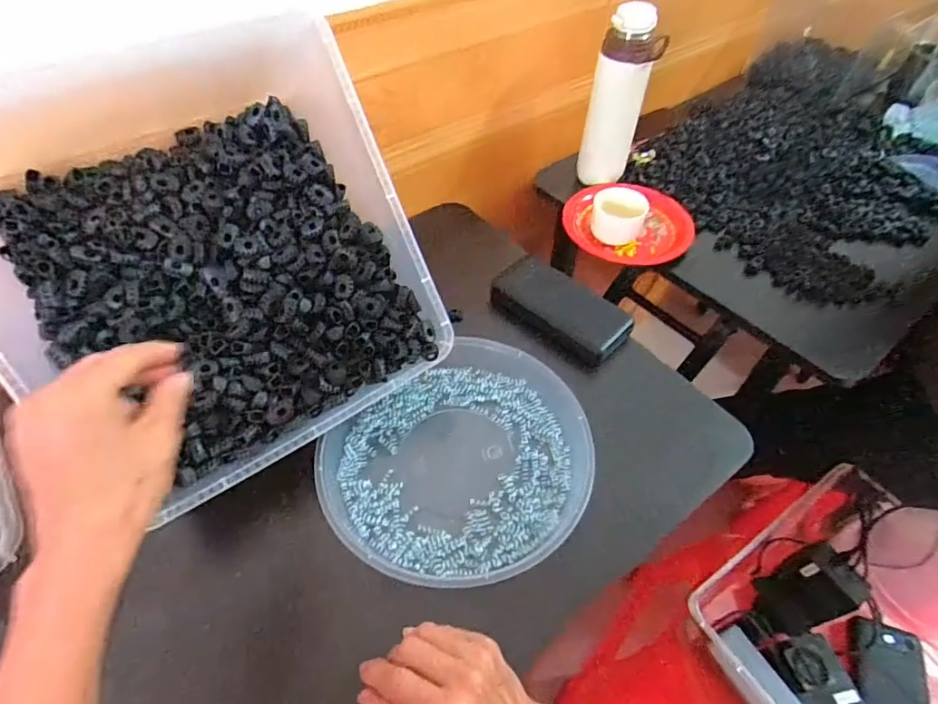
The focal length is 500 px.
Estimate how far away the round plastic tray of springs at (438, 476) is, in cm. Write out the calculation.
Edges: (355, 555), (575, 395)
Physical size ≈ 24.3 cm
Apparent size = sqrt((575 - 355)^2 + (555 - 395)^2) = 272 px
Distance = focal length * physical size / apparent size = 500 * 24.3 / 272 = 44.7 cm
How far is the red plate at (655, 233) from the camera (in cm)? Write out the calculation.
Edges: (560, 221), (695, 229)
Physical size ≈ 18.2 cm
Apparent size = sqrt((695 - 560)^2 + (229 - 221)^2) = 135 px
Distance = focal length * physical size / apparent size = 500 * 18.2 / 135 = 67.4 cm
